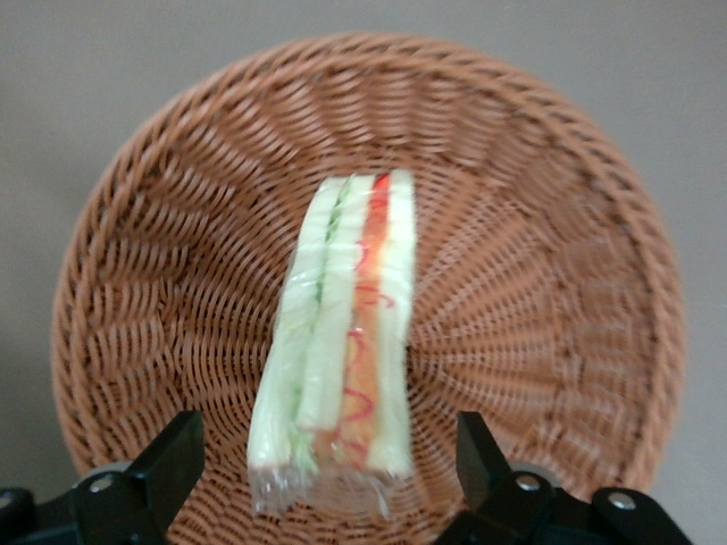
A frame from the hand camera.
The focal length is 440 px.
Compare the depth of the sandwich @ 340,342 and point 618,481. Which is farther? point 618,481
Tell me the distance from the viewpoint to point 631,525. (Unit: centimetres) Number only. 8.9
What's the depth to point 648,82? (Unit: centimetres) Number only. 24.4
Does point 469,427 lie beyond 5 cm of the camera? yep
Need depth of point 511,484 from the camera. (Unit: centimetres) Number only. 10.4
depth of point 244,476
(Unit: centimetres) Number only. 25.3
